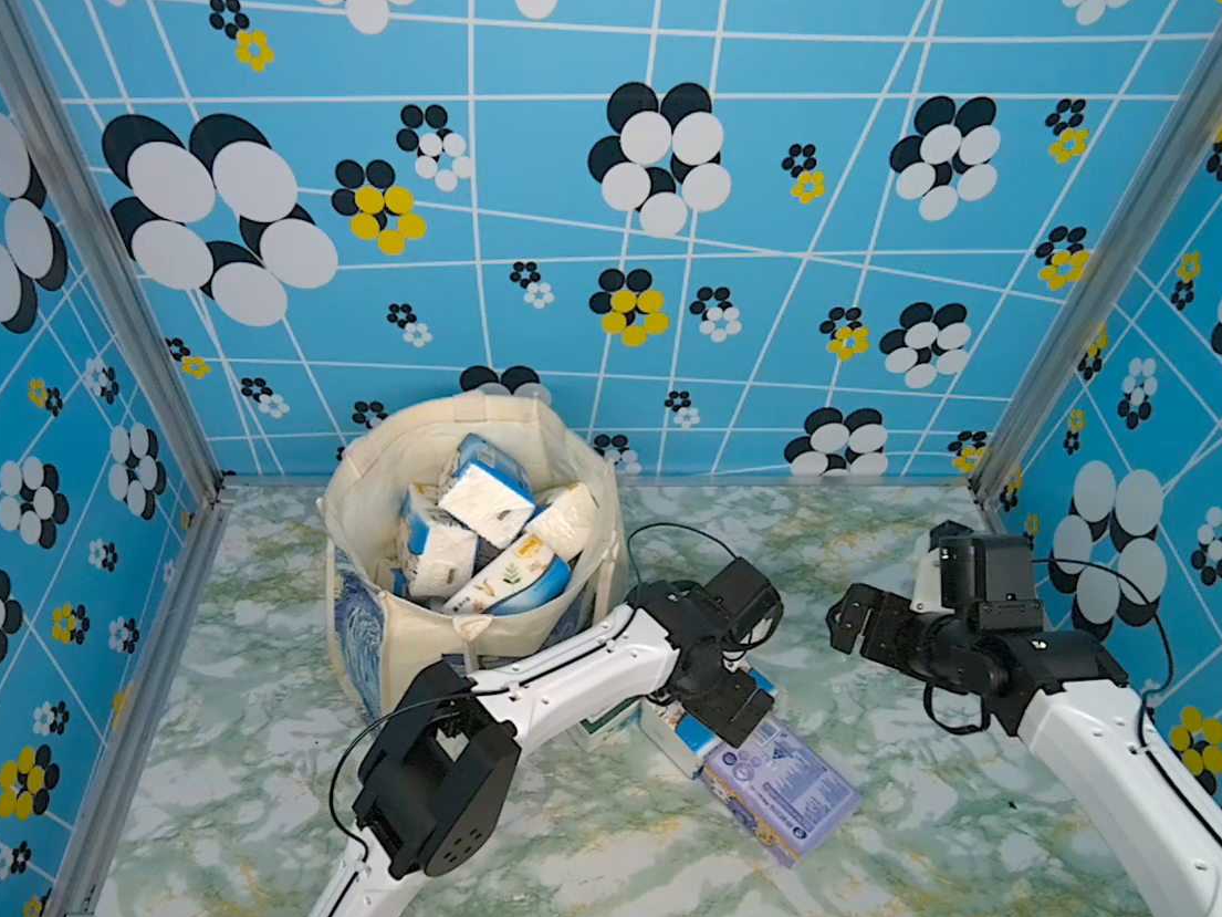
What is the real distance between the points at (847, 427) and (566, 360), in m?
0.43
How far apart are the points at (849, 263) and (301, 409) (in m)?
0.76
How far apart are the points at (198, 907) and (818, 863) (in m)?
0.65
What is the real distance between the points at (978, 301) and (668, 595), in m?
0.66
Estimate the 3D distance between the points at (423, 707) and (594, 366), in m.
0.68
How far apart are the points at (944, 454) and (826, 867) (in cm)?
67.4
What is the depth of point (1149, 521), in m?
0.94
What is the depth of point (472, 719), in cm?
57.3
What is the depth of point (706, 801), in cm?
91.6
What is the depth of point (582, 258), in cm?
99.8
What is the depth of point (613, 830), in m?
0.90
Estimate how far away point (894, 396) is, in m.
1.14
